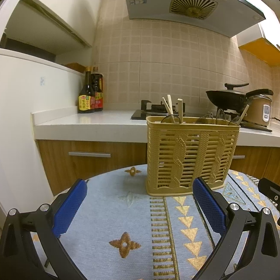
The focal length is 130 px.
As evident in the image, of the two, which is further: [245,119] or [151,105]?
[245,119]

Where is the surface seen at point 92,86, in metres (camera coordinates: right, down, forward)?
(-0.291, -0.325, 0.728)

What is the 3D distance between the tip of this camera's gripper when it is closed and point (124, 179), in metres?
0.186

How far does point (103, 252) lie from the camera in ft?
0.413

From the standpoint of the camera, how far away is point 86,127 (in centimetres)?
35.5

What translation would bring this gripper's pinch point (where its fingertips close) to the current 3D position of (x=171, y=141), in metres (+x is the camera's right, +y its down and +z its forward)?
(0.050, -0.036, 0.080)

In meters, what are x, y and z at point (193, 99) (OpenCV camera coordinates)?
(0.395, -0.303, 0.897)

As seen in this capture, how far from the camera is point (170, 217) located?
0.192m

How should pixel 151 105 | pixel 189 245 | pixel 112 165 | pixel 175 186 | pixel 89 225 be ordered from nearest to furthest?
pixel 189 245 < pixel 89 225 < pixel 175 186 < pixel 112 165 < pixel 151 105

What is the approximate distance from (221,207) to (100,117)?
504mm

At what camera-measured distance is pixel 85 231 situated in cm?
15.8

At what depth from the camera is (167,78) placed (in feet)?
2.831

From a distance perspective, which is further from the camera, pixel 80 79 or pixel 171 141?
pixel 80 79

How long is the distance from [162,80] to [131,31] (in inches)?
18.51

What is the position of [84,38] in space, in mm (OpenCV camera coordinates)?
(-363, -666, 622)

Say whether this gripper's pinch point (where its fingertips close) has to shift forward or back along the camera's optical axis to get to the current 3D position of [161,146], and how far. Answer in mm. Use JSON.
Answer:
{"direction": "forward", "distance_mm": 84}

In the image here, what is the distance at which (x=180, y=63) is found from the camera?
82.5cm

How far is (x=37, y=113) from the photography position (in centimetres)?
36.2

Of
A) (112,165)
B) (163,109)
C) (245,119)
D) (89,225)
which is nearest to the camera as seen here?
(89,225)

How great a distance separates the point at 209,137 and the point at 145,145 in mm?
199

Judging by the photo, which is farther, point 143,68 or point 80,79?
point 143,68

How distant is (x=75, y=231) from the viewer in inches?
6.05

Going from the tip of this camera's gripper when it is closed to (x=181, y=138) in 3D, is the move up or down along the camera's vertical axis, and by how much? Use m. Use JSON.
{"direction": "up", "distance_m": 0.041}

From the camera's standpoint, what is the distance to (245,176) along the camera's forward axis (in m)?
0.276

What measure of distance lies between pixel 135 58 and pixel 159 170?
870 mm

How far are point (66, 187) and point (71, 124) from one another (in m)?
0.260

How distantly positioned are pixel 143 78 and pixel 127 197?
32.71 inches
